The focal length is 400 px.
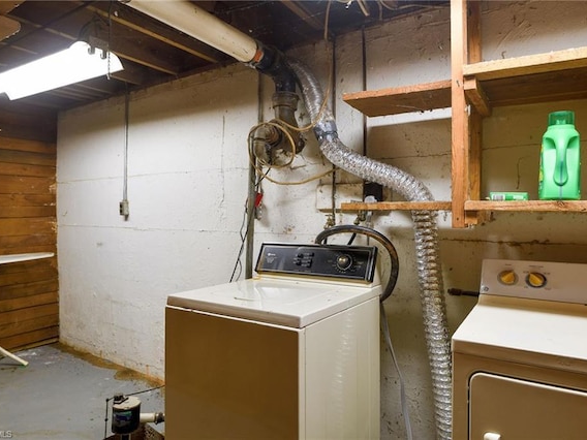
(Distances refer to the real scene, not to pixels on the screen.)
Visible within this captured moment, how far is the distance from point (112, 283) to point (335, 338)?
240cm

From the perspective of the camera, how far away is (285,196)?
7.33ft

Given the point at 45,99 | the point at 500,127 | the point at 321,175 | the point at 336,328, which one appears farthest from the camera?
the point at 45,99

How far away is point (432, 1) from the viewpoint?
175cm

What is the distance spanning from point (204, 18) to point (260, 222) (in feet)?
3.59

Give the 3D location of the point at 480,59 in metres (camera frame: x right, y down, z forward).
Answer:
(0.76, -0.65, 1.61)

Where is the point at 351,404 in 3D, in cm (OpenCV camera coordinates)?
(22, 69, 148)

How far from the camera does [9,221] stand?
341cm

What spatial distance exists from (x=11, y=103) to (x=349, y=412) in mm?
3600

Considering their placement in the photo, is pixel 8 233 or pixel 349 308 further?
pixel 8 233

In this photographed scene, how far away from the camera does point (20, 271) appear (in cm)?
347

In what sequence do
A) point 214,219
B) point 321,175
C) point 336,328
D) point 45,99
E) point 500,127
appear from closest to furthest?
point 336,328, point 500,127, point 321,175, point 214,219, point 45,99

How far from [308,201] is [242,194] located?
1.54 ft

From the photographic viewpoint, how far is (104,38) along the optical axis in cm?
210

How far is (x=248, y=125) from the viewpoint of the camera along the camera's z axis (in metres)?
2.37

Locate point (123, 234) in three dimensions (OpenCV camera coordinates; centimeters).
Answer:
(-130, 11, 307)

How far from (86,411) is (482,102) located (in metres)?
2.70

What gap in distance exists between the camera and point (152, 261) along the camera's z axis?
2865 millimetres

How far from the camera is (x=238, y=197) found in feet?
7.94

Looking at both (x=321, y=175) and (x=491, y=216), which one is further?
(x=321, y=175)

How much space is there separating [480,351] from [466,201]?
1.64 ft

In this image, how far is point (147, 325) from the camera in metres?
2.89

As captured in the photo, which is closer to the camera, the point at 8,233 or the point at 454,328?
the point at 454,328
